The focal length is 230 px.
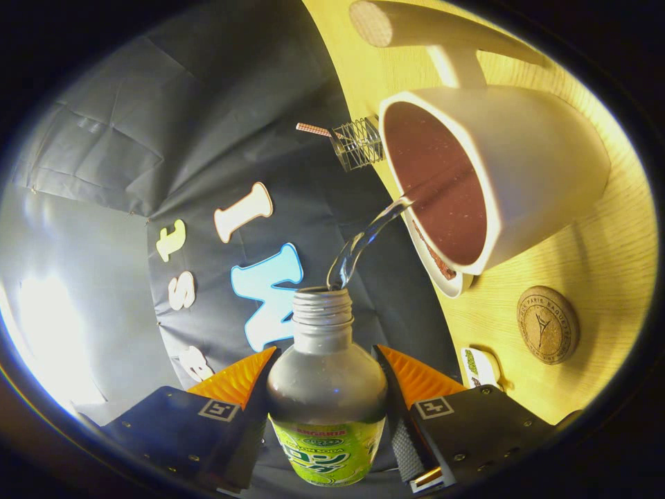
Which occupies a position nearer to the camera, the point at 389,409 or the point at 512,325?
the point at 389,409

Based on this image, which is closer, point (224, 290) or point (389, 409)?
point (389, 409)

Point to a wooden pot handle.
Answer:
(432, 31)

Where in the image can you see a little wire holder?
(359,143)

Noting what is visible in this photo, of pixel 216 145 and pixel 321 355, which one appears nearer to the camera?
pixel 321 355

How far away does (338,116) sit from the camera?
77.2 cm

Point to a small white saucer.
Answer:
(456,281)

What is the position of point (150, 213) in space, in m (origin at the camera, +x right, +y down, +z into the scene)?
(-1.143, -0.275, 1.079)

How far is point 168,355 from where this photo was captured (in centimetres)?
86.2

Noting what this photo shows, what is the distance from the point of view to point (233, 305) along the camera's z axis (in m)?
0.750

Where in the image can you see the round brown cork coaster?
(547, 324)

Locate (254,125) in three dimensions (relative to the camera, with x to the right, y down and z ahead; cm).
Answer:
(-31.3, -58.4, 76.0)

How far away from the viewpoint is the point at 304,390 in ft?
0.260

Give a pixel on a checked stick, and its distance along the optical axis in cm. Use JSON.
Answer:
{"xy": [313, 129], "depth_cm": 37.5}

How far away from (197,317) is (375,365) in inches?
37.97

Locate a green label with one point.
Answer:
(328, 453)

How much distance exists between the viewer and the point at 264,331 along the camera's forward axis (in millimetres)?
685

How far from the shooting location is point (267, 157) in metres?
0.859

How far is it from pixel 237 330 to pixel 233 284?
197 mm

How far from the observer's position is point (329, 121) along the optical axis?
0.797 metres

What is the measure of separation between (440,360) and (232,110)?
3.983 ft

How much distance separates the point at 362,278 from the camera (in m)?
0.637

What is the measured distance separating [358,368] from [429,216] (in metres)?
0.088
